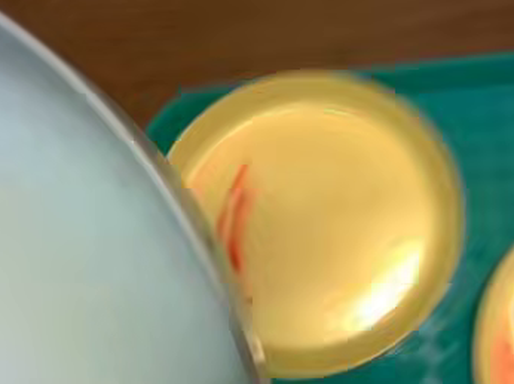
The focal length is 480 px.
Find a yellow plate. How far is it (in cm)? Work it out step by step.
Position in the image: (311, 160)
Opposite edges: (271, 77), (395, 342)
Span in the image = √((395 - 271)² + (342 - 77)²) = 293 px
Actual span ≈ 18.2 cm
Depth = focal length · actual span / span in the image = 480 · 18.2 / 293 = 29.8 cm
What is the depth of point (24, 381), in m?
0.13
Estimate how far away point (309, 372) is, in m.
0.28
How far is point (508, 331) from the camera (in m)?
0.26
